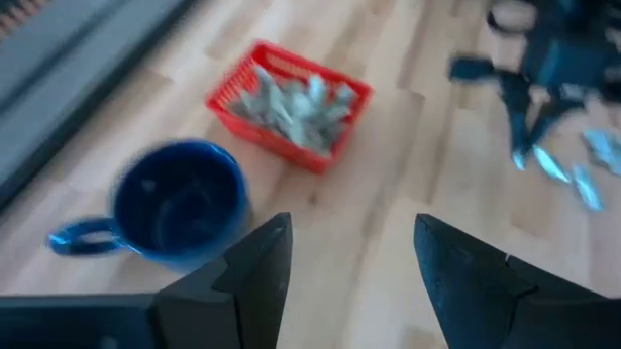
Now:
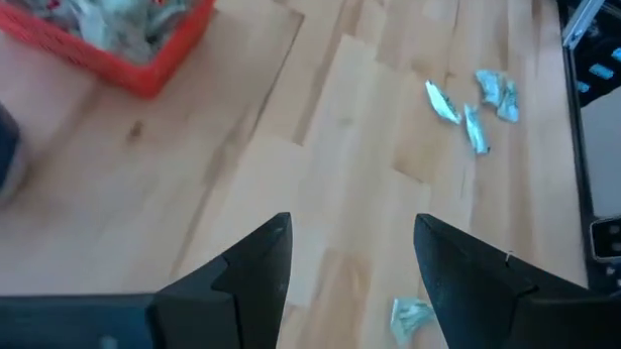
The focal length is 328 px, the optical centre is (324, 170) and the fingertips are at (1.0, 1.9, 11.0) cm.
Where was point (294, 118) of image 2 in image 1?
[423, 183]
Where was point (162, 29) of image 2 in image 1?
[329, 125]
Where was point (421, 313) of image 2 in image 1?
out of view
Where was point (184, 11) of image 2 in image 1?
[345, 112]
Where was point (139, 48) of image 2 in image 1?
[316, 140]
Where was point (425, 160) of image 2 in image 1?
[538, 217]
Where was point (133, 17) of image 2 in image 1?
[313, 120]
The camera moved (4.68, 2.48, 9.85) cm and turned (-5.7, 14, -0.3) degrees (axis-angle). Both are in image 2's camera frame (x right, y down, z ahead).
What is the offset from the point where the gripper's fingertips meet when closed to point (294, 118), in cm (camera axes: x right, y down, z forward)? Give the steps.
Same point in image 1: (423, 183)
Lens distortion: small
Corrected for the turn = (423, 183) rotated by (5.7, -14, 0.3) degrees = (340, 151)
Shift in x = 340 - 294 = 46 px
Pixels from centre = 340 - 324 = 16 px
Depth = (focal length * move right - pixels from centre * move ahead) / shift = (328 * 4.68 - 16 * 9.85) / 46 = (1535.04 - 157.6) / 46 = 1377.44 / 46 = 29.9 cm
Right of the camera = (x - centre x) * depth / focal length = (294 - 324) * 29.9 / 328 = -2.7 cm
Down from the camera = (y - centre y) * depth / focal length = (118 - 170) * 29.9 / 328 = -4.7 cm
Offset = (right, down, depth) - fingertips = (-2.7, -4.7, 29.9) - (1.0, 1.9, 11.0) = (-3.7, -6.6, 18.9) cm
If I closed now, would that point be between the fingertips? no
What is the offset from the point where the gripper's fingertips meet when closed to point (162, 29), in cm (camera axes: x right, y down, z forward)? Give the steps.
Same point in image 1: (329, 125)
Lens distortion: small
Corrected for the turn = (329, 125) rotated by (5.7, -14, 0.3) degrees = (247, 89)
Shift in x = 247 - 162 = 85 px
Pixels from centre = 247 - 324 = -77 px
Depth = (focal length * move right - pixels from centre * move ahead) / shift = (328 * 4.68 - (-77) * 9.85) / 85 = (1535.04 - (-758.45)) / 85 = 2293.49 / 85 = 27.0 cm
Right of the camera: about -13.5 cm
Down from the camera: about -11.8 cm
Offset = (right, down, depth) - fingertips = (-13.5, -11.8, 27.0) - (1.0, 1.9, 11.0) = (-14.5, -13.7, 16.0) cm
If I closed now, would that point be between the fingertips? no
